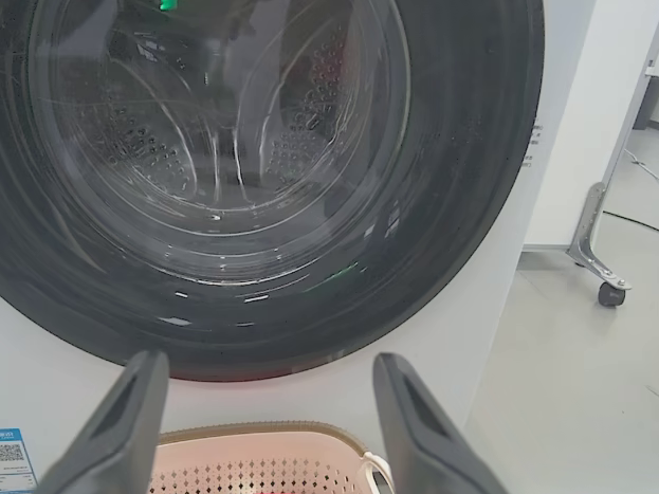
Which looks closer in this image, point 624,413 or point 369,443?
point 369,443

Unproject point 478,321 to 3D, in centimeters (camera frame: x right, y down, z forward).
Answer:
(15.8, 8.1, 55.9)

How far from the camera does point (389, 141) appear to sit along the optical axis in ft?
1.55

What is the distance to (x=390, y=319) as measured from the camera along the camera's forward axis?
0.48 metres

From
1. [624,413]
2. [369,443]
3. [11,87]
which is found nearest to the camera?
[11,87]

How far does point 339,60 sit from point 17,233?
0.29m

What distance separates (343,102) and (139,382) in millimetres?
406

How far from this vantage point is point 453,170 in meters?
0.44

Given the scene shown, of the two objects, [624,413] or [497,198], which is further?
[624,413]

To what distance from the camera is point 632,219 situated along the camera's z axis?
1813mm

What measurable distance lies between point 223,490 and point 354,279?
0.940 feet

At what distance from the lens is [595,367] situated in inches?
38.54

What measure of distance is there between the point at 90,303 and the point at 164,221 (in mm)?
100

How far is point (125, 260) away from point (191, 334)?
0.289 feet

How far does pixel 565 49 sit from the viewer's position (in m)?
0.46

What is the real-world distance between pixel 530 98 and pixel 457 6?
86 mm

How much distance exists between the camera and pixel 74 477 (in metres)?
0.07

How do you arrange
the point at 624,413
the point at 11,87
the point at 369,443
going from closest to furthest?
the point at 11,87
the point at 369,443
the point at 624,413

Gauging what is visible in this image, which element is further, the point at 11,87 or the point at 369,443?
the point at 369,443

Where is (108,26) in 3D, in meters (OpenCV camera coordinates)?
(-0.170, -0.169, 0.406)

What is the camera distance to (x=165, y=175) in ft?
1.52

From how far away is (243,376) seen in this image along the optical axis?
478 millimetres

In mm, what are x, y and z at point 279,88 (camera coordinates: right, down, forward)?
(-43, -132, 456)
